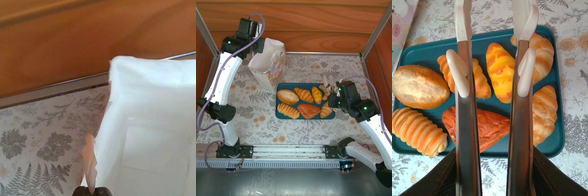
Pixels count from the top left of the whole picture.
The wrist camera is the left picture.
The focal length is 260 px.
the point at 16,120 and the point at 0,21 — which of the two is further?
the point at 16,120

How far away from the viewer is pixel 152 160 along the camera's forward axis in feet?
1.363

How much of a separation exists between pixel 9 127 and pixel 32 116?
5.3 cm

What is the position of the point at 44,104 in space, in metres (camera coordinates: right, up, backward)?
(-0.114, -0.015, -0.543)

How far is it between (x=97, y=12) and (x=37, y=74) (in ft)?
0.632

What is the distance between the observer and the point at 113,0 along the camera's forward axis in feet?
1.414

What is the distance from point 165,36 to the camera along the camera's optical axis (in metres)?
0.532

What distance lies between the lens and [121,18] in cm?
46.8

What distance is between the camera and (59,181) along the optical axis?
0.462m

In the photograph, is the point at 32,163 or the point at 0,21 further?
the point at 32,163

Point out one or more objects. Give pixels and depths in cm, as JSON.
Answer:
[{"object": "bag", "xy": [184, 152], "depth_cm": 41.2}]

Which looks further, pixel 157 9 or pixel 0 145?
pixel 0 145

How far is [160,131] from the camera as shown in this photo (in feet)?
1.391

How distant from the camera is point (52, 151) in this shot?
0.491m

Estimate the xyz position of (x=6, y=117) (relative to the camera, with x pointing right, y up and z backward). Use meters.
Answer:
(-0.195, -0.043, -0.536)

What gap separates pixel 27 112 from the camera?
1.766 feet

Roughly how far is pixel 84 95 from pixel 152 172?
0.216 m
